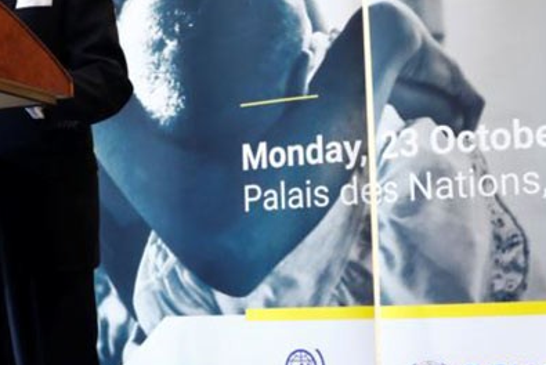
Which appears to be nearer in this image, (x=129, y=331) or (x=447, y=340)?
(x=447, y=340)

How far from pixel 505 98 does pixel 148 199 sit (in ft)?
3.76

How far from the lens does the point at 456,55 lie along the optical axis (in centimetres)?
285

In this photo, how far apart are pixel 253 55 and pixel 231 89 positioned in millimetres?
117

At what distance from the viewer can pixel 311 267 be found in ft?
10.1

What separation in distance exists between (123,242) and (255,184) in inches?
19.7

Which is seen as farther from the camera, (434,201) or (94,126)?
(94,126)

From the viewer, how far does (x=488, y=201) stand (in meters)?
2.81

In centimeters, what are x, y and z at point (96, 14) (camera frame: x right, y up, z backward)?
(-33, 32, -209)

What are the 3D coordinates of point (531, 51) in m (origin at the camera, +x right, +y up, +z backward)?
(0.65, 0.33, -2.77)

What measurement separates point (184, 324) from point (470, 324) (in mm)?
882

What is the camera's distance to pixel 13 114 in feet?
6.69

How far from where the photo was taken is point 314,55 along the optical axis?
3.09 m

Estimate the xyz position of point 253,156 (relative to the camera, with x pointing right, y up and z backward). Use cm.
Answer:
(-6, 7, -317)

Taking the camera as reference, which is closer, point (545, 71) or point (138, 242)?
point (545, 71)

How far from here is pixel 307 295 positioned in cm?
307

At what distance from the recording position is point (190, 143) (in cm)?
328

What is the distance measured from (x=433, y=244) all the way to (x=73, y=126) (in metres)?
1.16

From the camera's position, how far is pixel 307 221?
10.1 feet

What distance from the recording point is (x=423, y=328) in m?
2.87

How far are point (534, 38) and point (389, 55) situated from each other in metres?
0.39
